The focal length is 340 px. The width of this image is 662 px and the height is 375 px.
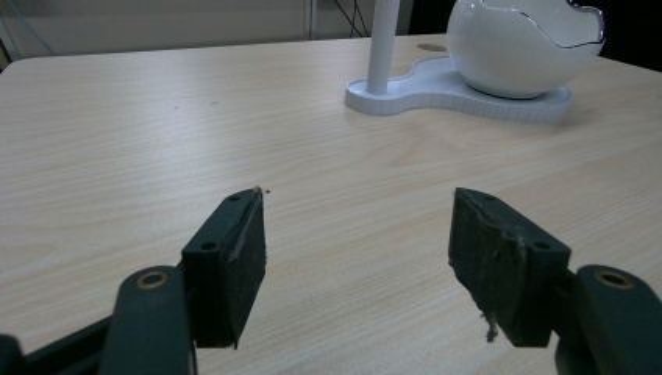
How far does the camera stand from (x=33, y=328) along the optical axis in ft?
0.43

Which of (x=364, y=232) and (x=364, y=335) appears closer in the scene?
(x=364, y=335)

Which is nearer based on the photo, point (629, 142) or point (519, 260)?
point (519, 260)

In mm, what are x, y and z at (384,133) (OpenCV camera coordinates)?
(45, -45, 283)

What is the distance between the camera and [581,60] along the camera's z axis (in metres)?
0.29

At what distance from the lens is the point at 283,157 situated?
9.57 inches

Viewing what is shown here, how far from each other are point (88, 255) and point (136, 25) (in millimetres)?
1498

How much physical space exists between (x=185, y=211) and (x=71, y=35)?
1495 mm

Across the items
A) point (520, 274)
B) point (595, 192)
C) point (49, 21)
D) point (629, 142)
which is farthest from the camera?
point (49, 21)

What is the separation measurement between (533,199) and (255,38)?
1.62m

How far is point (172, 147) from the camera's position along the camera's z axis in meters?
0.24

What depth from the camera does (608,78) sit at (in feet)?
1.49

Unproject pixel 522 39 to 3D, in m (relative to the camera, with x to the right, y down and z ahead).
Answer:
(0.157, -0.121, 0.276)

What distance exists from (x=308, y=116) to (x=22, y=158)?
20.4cm

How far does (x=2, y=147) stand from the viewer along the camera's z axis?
231 millimetres

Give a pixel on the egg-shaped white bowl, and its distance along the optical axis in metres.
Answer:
(520, 42), 0.278 metres

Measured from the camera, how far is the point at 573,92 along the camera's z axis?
399mm

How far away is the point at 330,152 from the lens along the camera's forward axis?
252 millimetres
